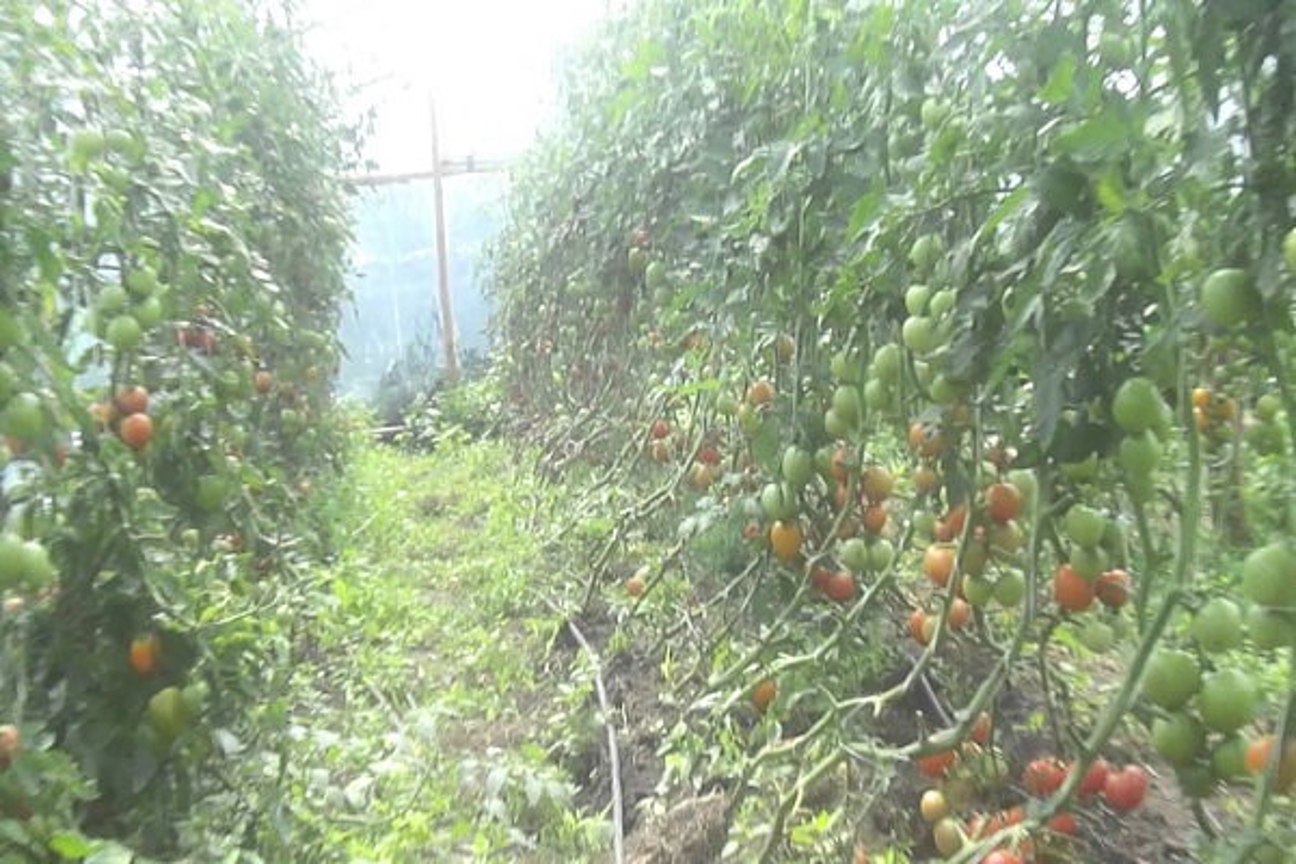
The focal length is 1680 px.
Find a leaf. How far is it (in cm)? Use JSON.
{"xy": [1057, 376], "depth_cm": 169.2}
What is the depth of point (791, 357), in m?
2.025
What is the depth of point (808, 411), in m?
1.976
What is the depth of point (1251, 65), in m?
1.643
